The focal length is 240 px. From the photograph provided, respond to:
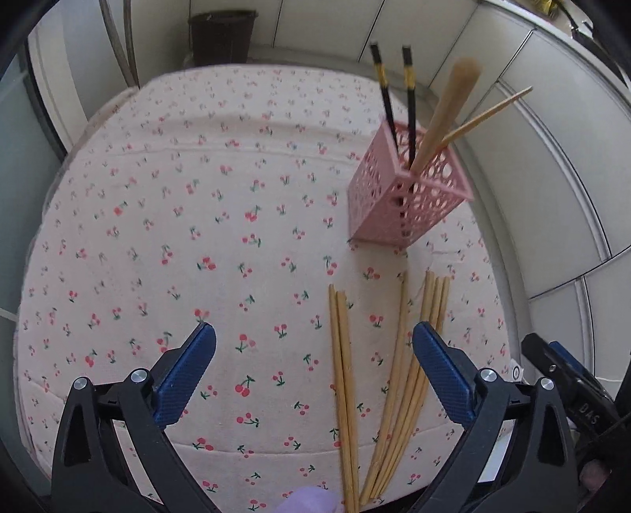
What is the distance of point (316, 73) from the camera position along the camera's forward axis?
1.210ft

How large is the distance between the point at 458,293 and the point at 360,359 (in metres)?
0.15

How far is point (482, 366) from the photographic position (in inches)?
8.52

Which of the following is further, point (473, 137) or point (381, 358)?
point (473, 137)

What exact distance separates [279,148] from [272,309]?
188 millimetres

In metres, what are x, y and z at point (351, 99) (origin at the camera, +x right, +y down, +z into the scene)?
(0.062, -0.271, 0.349)

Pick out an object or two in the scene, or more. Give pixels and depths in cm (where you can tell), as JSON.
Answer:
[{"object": "pink perforated holder", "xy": [406, 197], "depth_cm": 17.1}, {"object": "dark waste bin", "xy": [222, 31]}, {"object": "cherry-print tablecloth", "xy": [177, 236], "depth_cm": 20.1}]

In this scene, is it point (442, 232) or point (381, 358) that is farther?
point (442, 232)

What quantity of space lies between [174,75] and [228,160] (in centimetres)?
30.6

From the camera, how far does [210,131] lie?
259 millimetres

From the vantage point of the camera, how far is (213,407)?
0.503 feet

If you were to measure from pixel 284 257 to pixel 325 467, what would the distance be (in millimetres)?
193

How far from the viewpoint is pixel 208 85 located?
29.7 centimetres

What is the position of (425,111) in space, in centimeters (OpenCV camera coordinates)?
(55.2, -73.3, 96.8)

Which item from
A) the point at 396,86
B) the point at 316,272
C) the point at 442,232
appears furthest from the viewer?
the point at 396,86

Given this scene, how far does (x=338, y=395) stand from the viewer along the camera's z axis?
0.18 meters

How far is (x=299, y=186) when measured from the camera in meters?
0.25

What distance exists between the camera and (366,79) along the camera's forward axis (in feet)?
1.32
